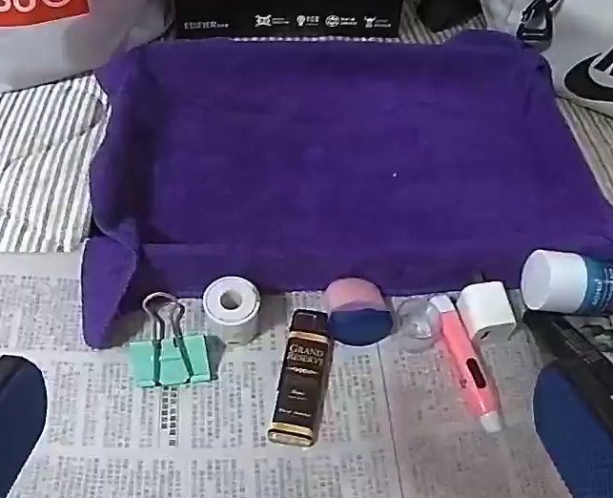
Who is nearer to the camera, the spot at column 76, row 465 or the spot at column 0, row 132?
A) the spot at column 0, row 132
B) the spot at column 76, row 465
Answer: B)
From where this photo was taken, how far away is the spot at column 259, row 11?
A) 3349 mm
B) 1765 mm
C) 930 mm
D) 490 mm
Answer: D)
Distance of the spot at column 540, row 184 from the lens?
A) 576 mm
B) 407 mm
C) 288 mm
D) 204 mm
Answer: B)
Taking depth into account, what's the distance between the spot at column 201, row 257 and the spot at column 540, row 184?
A) 123 mm
B) 1044 mm
C) 251 mm
D) 512 mm
Answer: C)
For this image, determine the depth of the spot at column 415, row 73.
A) 1378 mm
B) 795 mm
C) 459 mm
Answer: C)
In this picture, how far from the camera is the spot at column 201, row 257?
A) 613 mm
B) 1165 mm
C) 322 mm
Answer: C)
From this vantage point, how far off is the spot at column 476, row 111?
A) 970 mm
B) 99 mm
C) 211 mm
D) 452 mm
Answer: D)
